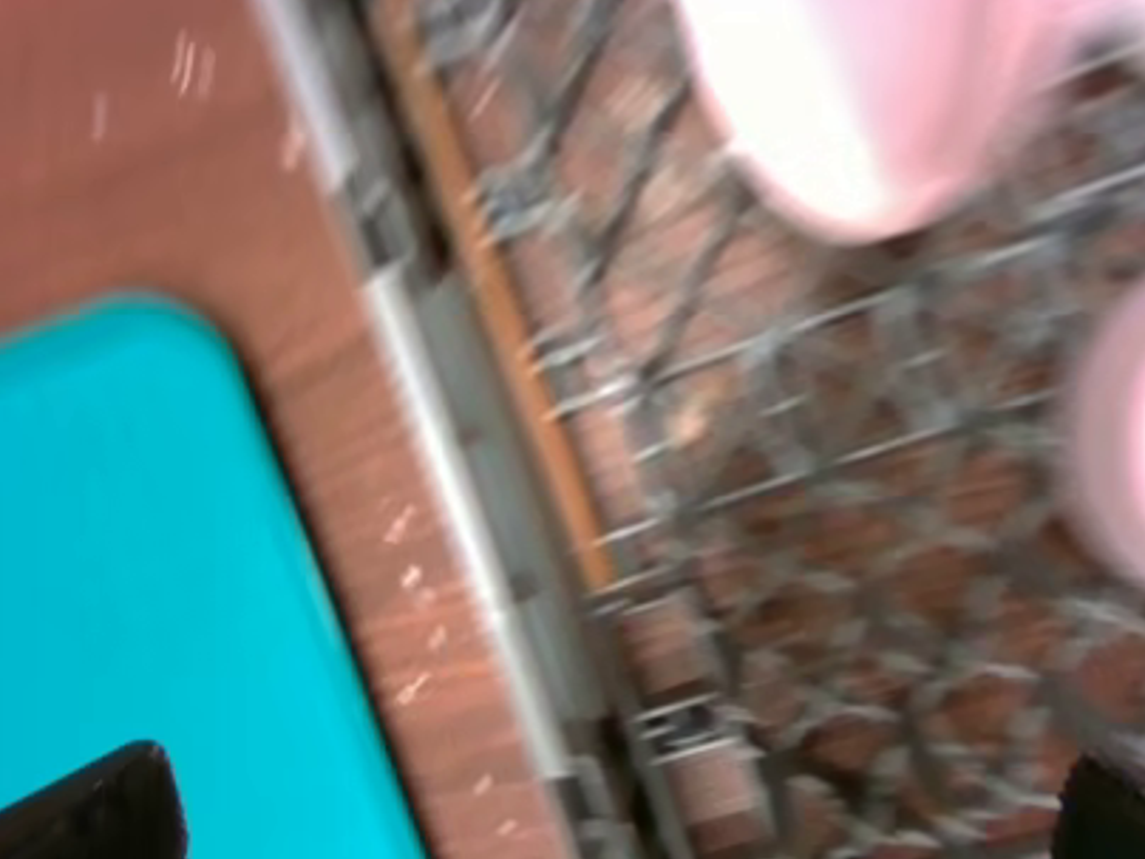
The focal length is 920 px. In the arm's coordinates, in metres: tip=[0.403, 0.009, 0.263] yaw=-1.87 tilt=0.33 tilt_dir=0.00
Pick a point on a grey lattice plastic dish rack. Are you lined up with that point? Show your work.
Grey lattice plastic dish rack: at (823, 644)
Going straight down, the gripper lands at: (686, 474)
Error right in the picture ≈ 0.053 m
Error up in the picture ≈ -0.064 m
Picture right, in the arm's axes = (cos(yaw), sin(yaw)) = (cos(-1.87), sin(-1.87)) = (-0.295, -0.956)
Picture up, in the arm's axes = (-sin(yaw), cos(yaw)) = (0.956, -0.295)
Move = error right * picture right + error up * picture up = 0.053 * (-0.295, -0.956) + (-0.064) * (0.956, -0.295) = (-0.077, -0.032) m
Goal = tip + move = (0.403, 0.009) + (-0.077, -0.032) = (0.326, -0.023) m
Length of the move = sqrt((-0.077)^2 + (-0.032)^2) = 0.083 m
Lined up (within 0.02 m)? 0.083 >= 0.02, so no
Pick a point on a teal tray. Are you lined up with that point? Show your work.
Teal tray: at (21, 588)
Going straight down, the gripper lands at: (686, 474)
Error right in the picture ≈ -0.292 m
Error up in the picture ≈ -0.060 m
Picture right, in the arm's axes = (cos(yaw), sin(yaw)) = (cos(-1.87), sin(-1.87)) = (-0.295, -0.956)
Picture up, in the arm's axes = (-sin(yaw), cos(yaw)) = (0.956, -0.295)
Move = error right * picture right + error up * picture up = -0.292 * (-0.295, -0.956) + (-0.060) * (0.956, -0.295) = (0.029, 0.297) m
Goal = tip + move = (0.403, 0.009) + (0.029, 0.297) = (0.432, 0.306) m
Length of the move = sqrt(0.029^2 + 0.297^2) = 0.298 m
Lined up (within 0.02 m)? 0.298 >= 0.02, so no
